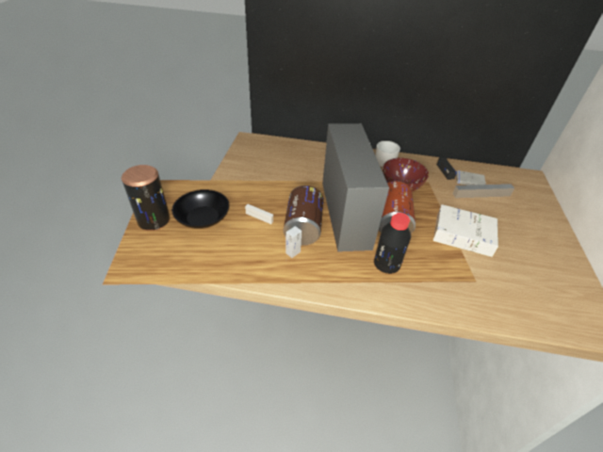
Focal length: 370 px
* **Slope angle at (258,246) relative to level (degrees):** 0
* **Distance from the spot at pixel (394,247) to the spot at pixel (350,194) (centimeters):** 12
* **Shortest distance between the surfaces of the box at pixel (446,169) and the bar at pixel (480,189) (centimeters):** 5
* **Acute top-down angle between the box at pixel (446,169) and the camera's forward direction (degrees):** 11
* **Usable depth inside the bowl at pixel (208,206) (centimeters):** 3
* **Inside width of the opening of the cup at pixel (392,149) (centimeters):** 5
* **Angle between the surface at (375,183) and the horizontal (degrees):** 2
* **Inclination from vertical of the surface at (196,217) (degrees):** 90
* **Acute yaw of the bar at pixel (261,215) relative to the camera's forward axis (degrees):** 64
